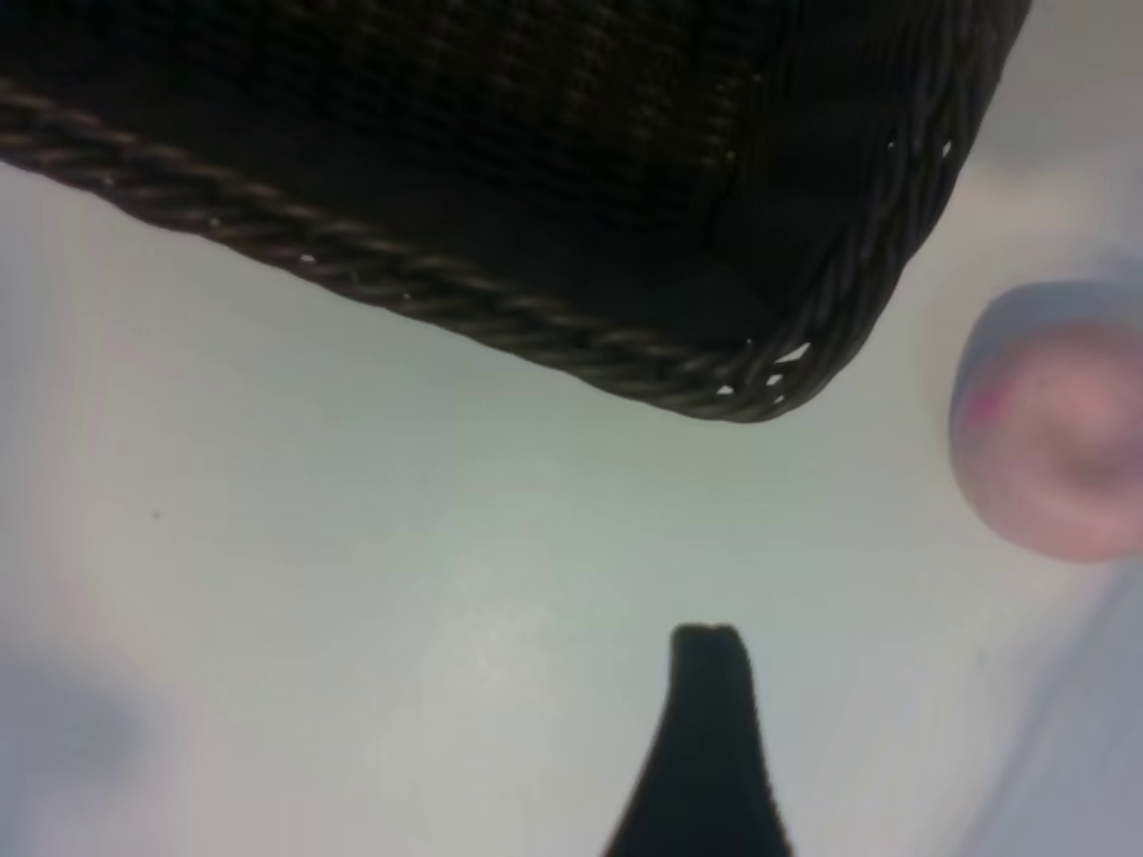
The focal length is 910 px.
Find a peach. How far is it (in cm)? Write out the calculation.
Pixel: (1056, 431)
Edge pixels: (1046, 331), (1046, 554)
Size in pixels = 554 − 331 = 223 px
Actual size ≈ 4.9 cm
Depth = focal length × actual size ÷ size in pixels = 910 × 4.9 ÷ 223 = 20.0 cm
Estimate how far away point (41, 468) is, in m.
0.24
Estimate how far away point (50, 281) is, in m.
0.24
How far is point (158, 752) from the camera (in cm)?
24.0
